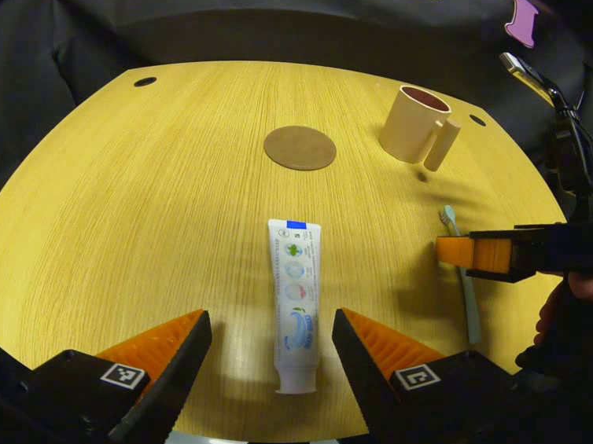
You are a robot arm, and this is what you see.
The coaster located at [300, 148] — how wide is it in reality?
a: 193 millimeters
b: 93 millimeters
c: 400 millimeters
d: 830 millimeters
b
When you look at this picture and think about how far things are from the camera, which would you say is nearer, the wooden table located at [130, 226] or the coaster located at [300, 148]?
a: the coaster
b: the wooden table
b
